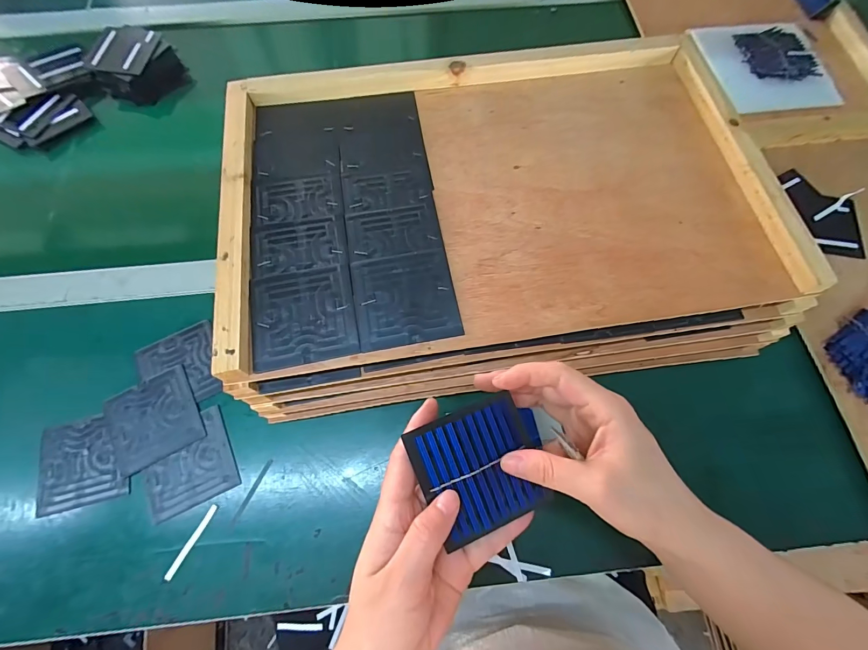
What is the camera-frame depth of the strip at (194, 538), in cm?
33.9
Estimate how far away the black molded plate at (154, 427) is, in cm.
37.0
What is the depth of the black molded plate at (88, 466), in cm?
35.6
